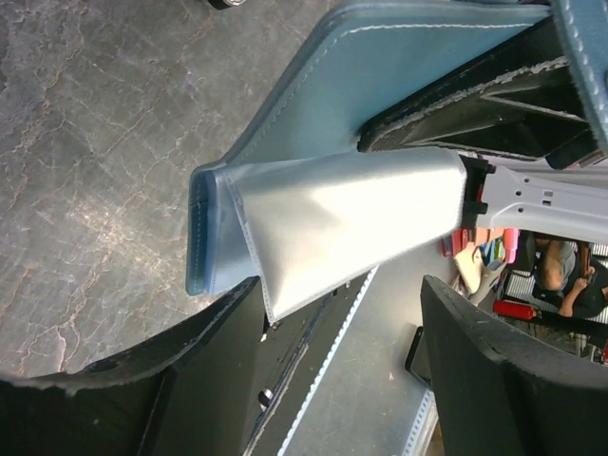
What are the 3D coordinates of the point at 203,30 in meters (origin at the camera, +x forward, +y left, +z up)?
(0.337, 0.079, 0.157)

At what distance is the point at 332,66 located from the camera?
83 millimetres

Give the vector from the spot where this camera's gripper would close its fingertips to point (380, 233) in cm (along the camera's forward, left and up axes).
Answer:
(0.7, -1.5, 1.7)

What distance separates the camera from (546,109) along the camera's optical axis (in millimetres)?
122

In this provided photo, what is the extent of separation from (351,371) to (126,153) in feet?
1.317

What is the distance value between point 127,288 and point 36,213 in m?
0.079

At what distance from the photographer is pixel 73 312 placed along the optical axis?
29.0 cm

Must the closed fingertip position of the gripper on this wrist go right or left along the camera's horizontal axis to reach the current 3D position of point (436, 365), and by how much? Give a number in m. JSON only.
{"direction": "right", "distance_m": 0.023}

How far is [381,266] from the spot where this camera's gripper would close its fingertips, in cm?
45.0

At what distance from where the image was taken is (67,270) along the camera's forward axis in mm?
284

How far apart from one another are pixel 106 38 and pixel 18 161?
0.319 feet

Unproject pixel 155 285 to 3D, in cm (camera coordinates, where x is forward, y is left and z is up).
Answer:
(33.1, 11.4, -4.4)

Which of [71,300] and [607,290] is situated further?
[607,290]

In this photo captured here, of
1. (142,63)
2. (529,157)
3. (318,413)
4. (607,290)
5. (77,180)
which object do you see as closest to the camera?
(529,157)

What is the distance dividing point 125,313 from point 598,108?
0.319 metres

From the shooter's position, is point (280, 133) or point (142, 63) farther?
point (142, 63)

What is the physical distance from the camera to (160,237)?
0.330 m

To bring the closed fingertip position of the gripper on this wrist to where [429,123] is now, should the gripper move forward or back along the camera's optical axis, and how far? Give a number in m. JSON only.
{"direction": "back", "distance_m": 0.030}

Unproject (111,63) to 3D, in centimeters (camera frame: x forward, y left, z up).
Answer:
(29.0, 12.8, 11.1)

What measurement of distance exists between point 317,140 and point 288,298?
2.28 inches

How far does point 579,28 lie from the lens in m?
0.072

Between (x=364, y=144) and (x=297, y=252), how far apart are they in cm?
4.4

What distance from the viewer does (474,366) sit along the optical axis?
0.078 metres

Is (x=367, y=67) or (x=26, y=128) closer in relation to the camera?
(x=367, y=67)

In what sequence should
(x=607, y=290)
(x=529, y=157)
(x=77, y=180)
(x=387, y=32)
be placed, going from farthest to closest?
1. (x=607, y=290)
2. (x=77, y=180)
3. (x=529, y=157)
4. (x=387, y=32)

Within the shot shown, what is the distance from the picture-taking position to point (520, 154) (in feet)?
0.471

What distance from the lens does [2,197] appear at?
10.01 inches
